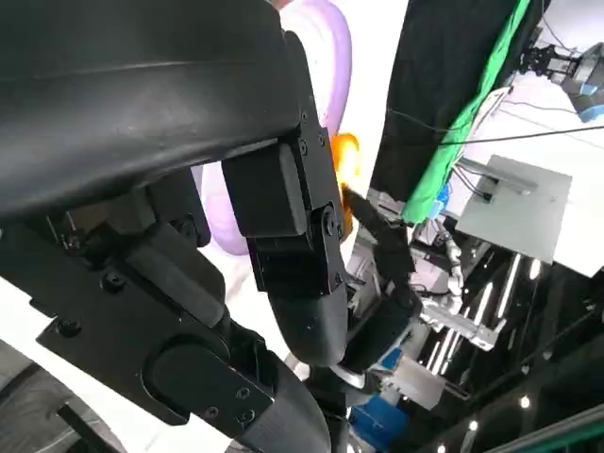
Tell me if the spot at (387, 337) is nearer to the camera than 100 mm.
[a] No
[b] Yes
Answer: a
